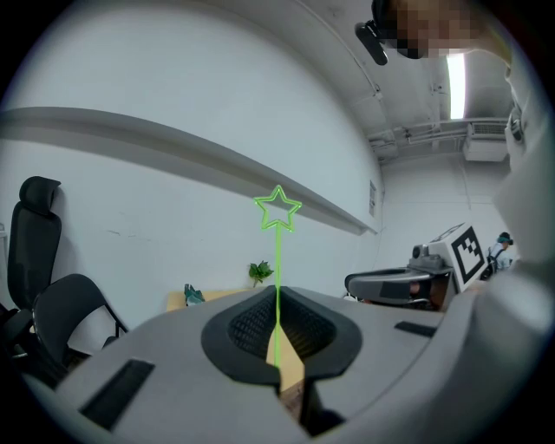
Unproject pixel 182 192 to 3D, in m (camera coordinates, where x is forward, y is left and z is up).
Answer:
(0.586, 0.500, 0.157)

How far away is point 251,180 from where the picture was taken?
0.823 m

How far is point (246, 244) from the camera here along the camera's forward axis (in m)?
0.822

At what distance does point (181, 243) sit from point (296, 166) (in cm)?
82.8

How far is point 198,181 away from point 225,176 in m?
0.163

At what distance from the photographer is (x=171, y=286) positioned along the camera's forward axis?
1.809 feet

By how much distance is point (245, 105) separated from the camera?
1.945 feet

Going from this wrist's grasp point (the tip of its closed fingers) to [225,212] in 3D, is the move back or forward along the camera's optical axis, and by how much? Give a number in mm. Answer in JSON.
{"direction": "forward", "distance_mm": 624}

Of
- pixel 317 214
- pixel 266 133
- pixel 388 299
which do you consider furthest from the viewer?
pixel 317 214

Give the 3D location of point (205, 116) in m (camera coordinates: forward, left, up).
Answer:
(0.476, 0.350, 0.505)

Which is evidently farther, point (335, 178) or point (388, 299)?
point (335, 178)

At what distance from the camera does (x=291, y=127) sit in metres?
0.806

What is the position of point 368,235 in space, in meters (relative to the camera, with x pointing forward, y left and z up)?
(2.155, -1.673, -0.250)

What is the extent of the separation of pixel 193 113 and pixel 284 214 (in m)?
0.843

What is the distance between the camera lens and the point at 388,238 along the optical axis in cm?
215.9

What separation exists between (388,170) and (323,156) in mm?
2660

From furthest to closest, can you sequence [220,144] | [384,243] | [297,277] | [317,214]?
[384,243]
[317,214]
[297,277]
[220,144]

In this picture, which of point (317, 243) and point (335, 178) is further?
point (317, 243)

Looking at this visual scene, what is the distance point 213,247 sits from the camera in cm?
69.8

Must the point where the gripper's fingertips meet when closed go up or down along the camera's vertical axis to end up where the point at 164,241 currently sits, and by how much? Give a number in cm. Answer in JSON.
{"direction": "down", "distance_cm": 4.6}

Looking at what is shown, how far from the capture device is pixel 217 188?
69.7cm

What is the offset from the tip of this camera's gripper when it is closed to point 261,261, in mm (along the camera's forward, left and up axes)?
(782, 126, -224)

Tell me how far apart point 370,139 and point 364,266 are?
2495 millimetres

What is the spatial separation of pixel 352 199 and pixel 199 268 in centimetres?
159.9

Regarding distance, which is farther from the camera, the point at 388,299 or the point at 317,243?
the point at 317,243

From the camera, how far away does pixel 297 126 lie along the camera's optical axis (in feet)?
2.746

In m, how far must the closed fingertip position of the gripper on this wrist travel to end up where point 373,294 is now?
0.112
